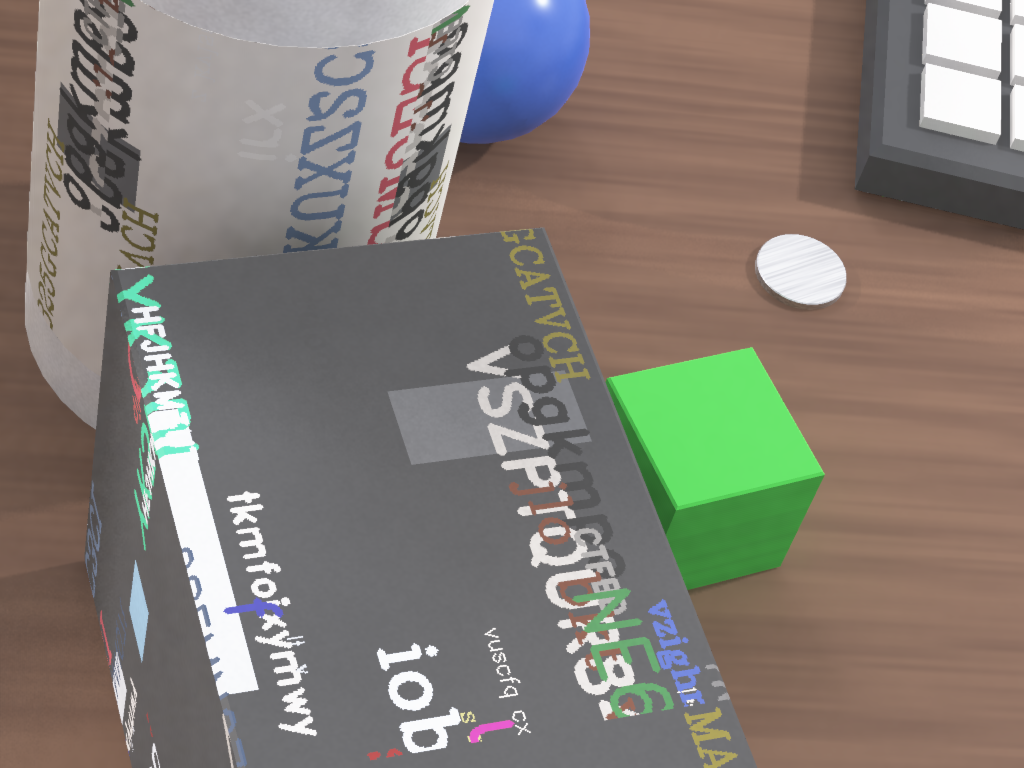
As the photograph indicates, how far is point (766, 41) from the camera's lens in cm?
51.6

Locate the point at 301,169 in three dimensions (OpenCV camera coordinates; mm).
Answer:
(-32, -32, 362)

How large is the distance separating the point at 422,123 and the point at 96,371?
3.09 inches

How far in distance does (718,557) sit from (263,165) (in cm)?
11.1

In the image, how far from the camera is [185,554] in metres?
0.318

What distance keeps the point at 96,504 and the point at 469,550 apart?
83mm

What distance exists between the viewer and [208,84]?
0.348 meters

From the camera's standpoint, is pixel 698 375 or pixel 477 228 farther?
pixel 477 228

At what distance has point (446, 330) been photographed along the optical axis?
349mm

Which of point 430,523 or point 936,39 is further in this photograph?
point 936,39

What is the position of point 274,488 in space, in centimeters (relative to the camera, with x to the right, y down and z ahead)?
(-3.2, 1.4, 32.6)

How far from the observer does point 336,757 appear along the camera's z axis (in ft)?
0.992

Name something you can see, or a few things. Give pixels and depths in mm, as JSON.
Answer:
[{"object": "cube", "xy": [718, 462], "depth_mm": 404}]

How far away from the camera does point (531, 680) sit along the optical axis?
1.033 ft

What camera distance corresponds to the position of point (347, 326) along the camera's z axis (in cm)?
34.6

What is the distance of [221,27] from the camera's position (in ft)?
1.113

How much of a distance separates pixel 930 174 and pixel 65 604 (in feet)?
0.644

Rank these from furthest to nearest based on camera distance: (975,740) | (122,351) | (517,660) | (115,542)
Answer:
1. (975,740)
2. (115,542)
3. (122,351)
4. (517,660)
